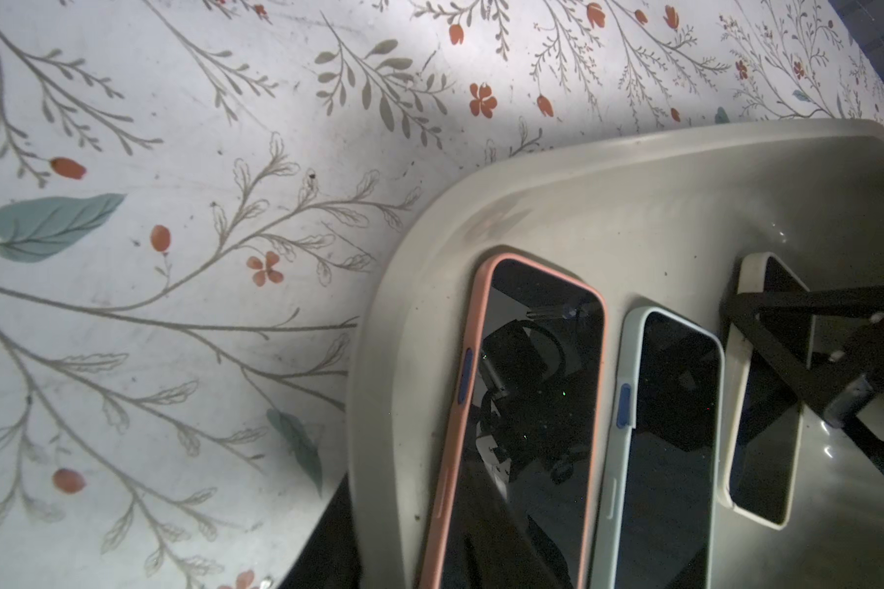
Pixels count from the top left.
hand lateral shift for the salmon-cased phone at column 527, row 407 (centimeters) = right 4.7
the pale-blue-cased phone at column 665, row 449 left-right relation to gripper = right
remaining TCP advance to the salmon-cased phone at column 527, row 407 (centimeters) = 3.8
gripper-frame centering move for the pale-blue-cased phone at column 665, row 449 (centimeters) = right 12.6 and down 5.1
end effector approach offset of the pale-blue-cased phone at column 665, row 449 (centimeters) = 5.1
